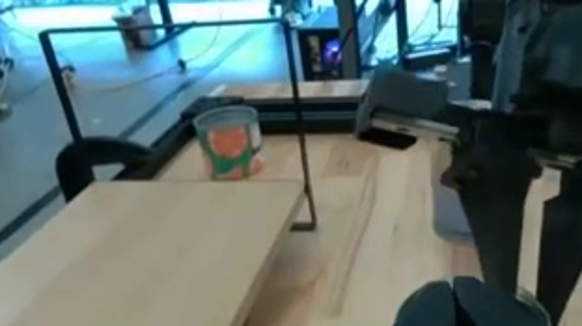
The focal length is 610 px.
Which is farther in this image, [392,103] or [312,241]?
[312,241]

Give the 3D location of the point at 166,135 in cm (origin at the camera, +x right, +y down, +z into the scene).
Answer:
(-13.8, -3.1, 73.1)

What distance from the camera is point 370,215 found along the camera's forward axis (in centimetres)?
53.9

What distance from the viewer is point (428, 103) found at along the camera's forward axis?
270 millimetres

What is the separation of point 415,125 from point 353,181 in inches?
13.31

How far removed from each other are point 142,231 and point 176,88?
3.09 meters

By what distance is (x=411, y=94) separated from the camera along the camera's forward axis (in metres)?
0.27

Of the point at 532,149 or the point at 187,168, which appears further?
the point at 187,168

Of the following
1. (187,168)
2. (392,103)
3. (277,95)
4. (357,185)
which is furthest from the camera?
(277,95)

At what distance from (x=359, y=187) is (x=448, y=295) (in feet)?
1.63

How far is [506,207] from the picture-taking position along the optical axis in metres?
0.27

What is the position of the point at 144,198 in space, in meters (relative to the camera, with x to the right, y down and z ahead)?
(-0.120, 0.031, 0.536)

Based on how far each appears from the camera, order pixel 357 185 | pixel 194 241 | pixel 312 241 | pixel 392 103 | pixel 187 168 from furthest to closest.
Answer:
pixel 187 168, pixel 357 185, pixel 312 241, pixel 194 241, pixel 392 103

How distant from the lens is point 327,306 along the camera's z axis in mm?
435

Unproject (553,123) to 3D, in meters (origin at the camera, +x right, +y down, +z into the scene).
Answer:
(0.123, -0.019, 0.270)

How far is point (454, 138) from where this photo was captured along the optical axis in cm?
27.6

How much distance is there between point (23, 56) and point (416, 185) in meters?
4.30

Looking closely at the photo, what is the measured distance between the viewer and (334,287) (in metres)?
0.45

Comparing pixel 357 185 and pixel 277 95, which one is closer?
pixel 357 185

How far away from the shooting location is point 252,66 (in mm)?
3510

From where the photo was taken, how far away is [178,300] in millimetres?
397

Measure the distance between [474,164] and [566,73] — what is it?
2.34 inches

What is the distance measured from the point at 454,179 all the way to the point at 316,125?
440mm
